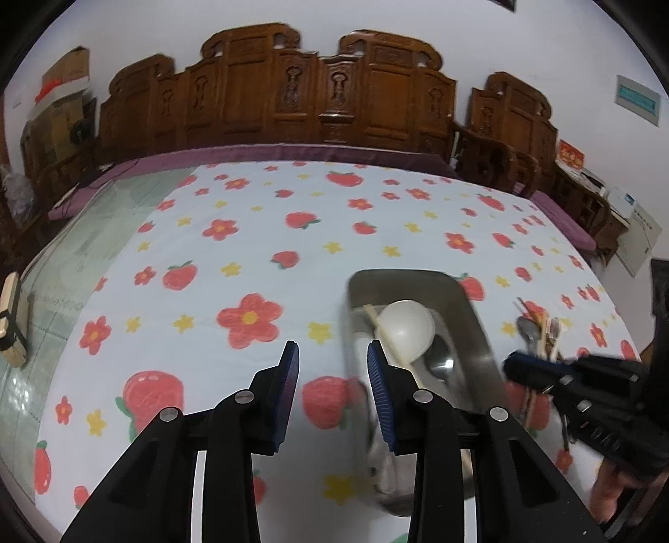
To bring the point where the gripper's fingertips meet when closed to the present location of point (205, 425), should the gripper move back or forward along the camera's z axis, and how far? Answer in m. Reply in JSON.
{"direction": "back", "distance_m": 0.062}

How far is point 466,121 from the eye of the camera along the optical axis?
1062 millimetres

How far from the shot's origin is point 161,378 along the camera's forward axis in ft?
0.642

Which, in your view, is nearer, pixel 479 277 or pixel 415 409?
pixel 415 409

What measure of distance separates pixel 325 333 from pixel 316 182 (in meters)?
0.358

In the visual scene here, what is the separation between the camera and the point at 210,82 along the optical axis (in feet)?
2.904

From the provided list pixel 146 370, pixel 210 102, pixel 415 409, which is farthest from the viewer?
pixel 210 102

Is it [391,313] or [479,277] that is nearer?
[391,313]

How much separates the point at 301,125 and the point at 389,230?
0.972 metres

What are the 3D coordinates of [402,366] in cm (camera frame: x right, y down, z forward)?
(6.1, 7.4, 21.7)

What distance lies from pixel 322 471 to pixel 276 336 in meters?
0.136

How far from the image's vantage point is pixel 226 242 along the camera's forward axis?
0.344 m

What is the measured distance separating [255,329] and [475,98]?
1499mm

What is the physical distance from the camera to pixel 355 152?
101.8cm

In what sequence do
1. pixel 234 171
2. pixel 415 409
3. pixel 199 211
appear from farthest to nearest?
pixel 234 171, pixel 199 211, pixel 415 409

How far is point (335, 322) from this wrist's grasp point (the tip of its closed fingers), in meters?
0.133

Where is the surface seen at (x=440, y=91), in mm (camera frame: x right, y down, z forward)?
(539, -971, 942)

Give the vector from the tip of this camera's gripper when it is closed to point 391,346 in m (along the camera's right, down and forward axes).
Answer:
(0.052, 0.022, 0.095)

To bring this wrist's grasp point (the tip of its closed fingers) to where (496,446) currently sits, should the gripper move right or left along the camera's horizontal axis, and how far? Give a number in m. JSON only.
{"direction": "right", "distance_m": 0.046}

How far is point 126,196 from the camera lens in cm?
45.5

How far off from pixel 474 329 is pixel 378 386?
0.163 m

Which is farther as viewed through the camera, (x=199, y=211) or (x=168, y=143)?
(x=168, y=143)

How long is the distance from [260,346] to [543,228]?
72.2 cm

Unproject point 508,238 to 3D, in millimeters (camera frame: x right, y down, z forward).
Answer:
(357, -94, 432)

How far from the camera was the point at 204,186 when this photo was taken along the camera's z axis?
0.476 m

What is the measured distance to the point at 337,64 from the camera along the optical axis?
88.9cm

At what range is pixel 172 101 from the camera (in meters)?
0.904
